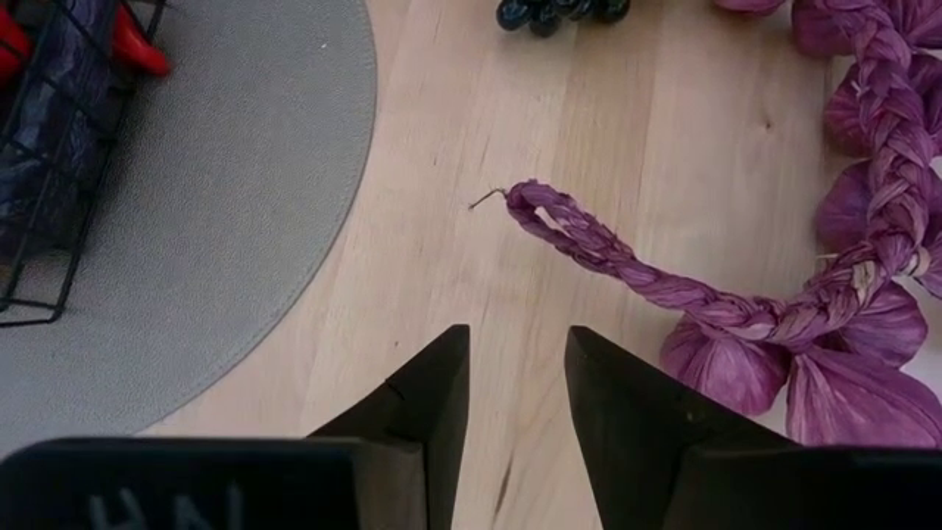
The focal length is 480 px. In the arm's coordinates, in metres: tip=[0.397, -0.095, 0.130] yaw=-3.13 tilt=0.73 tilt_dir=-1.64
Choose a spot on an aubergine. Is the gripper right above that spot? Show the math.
Aubergine: at (53, 131)
Spot straight below the gripper: (476, 407)
Error right in the image ≈ -0.189 m
Error up in the image ≈ 0.108 m
Image right, in the arm's axes = (cos(yaw), sin(yaw)) = (cos(-3.13), sin(-3.13)) = (-1.000, -0.012)
Image up, in the arm's axes = (-sin(yaw), cos(yaw)) = (0.012, -1.000)
Move = error right × image right + error up × image up = -0.189 × (-1.000, -0.012) + 0.108 × (0.012, -1.000) = (0.190, -0.106) m
Goal = tip + move = (0.397, -0.095) + (0.190, -0.106) = (0.587, -0.201) m
Distance to move = √(0.190² + (-0.106)²) = 0.218 m
Lined up (within 0.02 m)? 0.218 ≥ 0.02, so no
